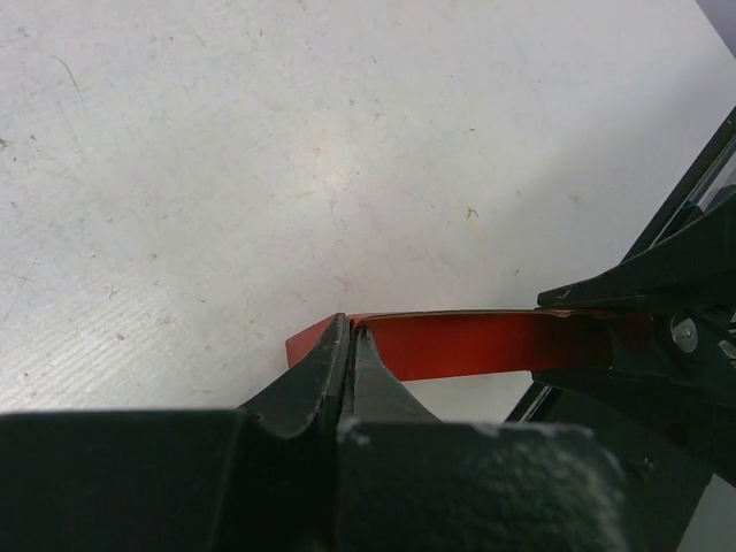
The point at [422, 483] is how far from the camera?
31 mm
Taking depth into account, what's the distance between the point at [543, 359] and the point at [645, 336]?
42 mm
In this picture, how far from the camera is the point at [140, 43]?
230 mm
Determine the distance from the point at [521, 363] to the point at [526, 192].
172 mm
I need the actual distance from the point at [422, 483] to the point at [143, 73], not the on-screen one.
259 mm
